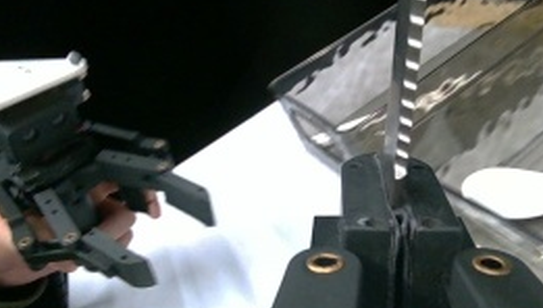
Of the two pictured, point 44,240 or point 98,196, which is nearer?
point 44,240

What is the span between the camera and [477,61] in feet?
1.012

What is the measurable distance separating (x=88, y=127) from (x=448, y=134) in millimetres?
250

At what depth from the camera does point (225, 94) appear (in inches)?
42.90

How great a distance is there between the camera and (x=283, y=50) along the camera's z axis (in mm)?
1096

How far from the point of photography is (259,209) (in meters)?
0.414

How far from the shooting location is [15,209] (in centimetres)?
28.3

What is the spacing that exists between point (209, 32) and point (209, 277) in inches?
29.70

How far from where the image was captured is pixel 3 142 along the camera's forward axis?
0.290m

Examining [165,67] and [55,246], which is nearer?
[55,246]

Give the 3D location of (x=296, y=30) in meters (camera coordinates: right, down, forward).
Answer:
(0.063, -0.297, 1.088)

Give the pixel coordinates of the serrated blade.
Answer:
(410, 32)

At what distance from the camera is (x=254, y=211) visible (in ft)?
1.364

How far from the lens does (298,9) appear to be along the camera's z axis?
1070mm

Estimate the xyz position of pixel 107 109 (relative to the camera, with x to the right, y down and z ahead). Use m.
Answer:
(-0.344, -0.096, 1.023)

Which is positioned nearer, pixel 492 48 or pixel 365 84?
pixel 492 48

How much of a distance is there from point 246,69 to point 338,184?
0.742m

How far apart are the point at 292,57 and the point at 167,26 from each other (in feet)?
0.964
